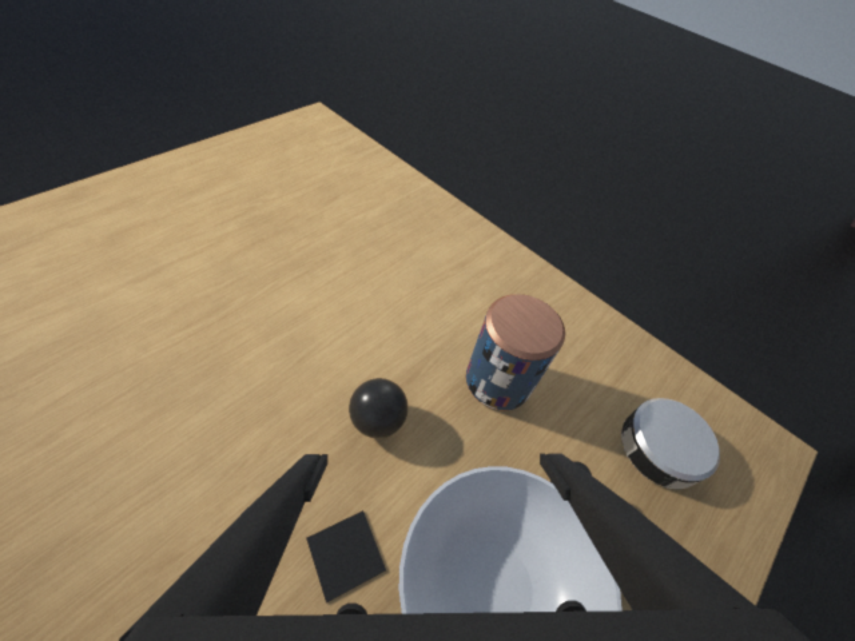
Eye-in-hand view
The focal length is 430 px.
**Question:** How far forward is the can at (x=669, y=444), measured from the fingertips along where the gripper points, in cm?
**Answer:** ~24.0 cm

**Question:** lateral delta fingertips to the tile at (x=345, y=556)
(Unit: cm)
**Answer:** left by 6.6 cm

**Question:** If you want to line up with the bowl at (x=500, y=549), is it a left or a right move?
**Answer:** right

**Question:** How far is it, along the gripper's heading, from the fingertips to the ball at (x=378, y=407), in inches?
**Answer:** ~8.7 in

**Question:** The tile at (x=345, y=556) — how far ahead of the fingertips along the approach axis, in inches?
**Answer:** ~7.2 in

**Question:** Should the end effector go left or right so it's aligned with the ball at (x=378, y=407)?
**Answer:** left

